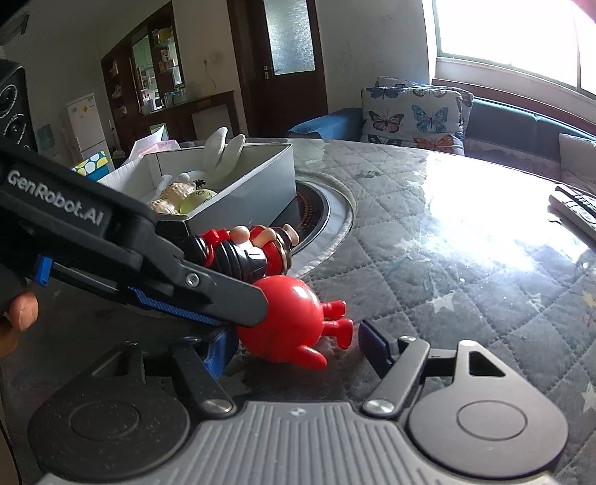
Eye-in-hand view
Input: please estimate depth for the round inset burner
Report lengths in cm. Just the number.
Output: 30.5
